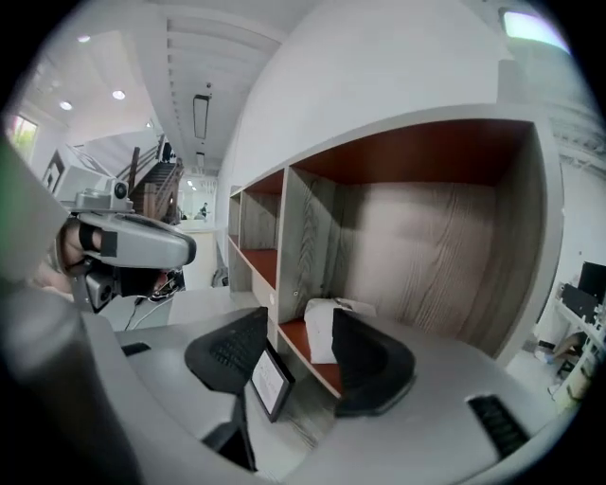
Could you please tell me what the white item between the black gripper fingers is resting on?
The white item is resting on a reddish-brown shelf board.
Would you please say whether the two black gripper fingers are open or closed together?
Open, with a gap between them
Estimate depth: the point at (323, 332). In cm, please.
18.4
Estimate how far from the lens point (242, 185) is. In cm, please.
105.9
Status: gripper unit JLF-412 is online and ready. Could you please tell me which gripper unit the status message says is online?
The status message says gripper unit JLF-412 is online.
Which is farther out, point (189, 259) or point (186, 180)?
point (186, 180)
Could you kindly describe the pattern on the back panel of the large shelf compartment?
A wood-grain pattern
